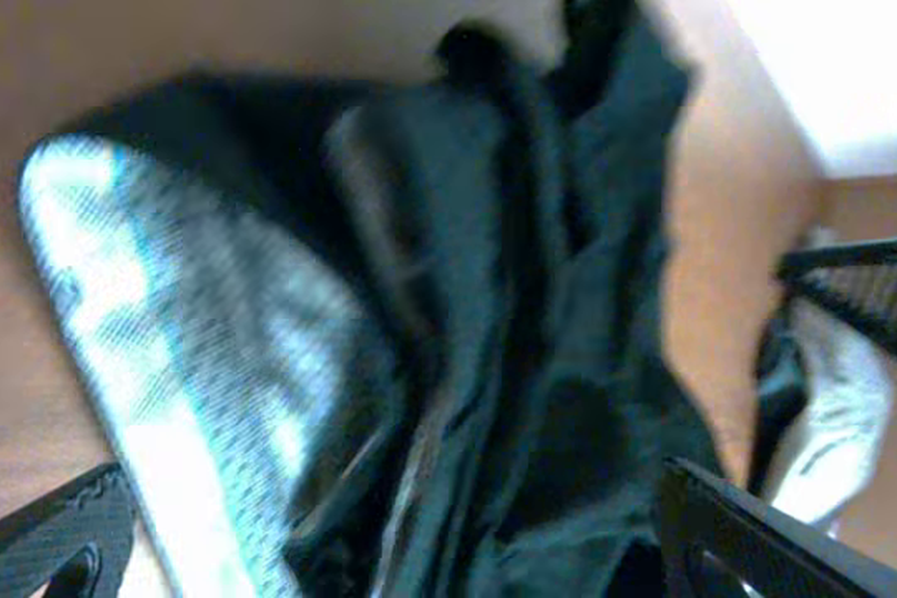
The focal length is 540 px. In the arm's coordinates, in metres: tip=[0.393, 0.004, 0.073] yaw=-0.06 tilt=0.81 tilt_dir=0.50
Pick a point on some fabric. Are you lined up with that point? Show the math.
Fabric: at (316, 185)
Spot straight below the gripper: (194, 394)
Offset right in the picture ≈ 0.039 m
Offset up in the picture ≈ 0.065 m
Picture right, in the arm's axes = (cos(yaw), sin(yaw)) = (cos(-0.06), sin(-0.06)) = (0.998, -0.060)
Picture up, in the arm's axes = (-sin(yaw), cos(yaw)) = (0.060, 0.998)
Move = offset right × picture right + offset up × picture up = 0.039 × (0.998, -0.060) + 0.065 × (0.060, 0.998) = (0.043, 0.063) m
Goal = tip + move = (0.393, 0.004) + (0.043, 0.063) = (0.436, 0.067) m
Distance to move = √(0.043² + 0.063²) = 0.076 m
Lined up (within 0.02 m)? 0.076 ≥ 0.02, so no
